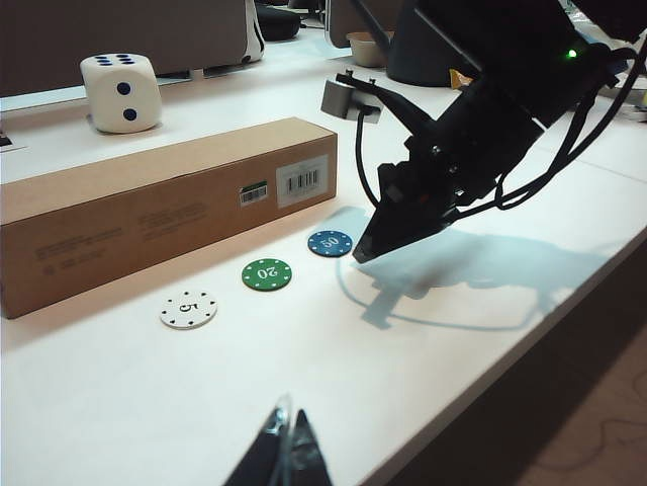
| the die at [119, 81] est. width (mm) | 81 |
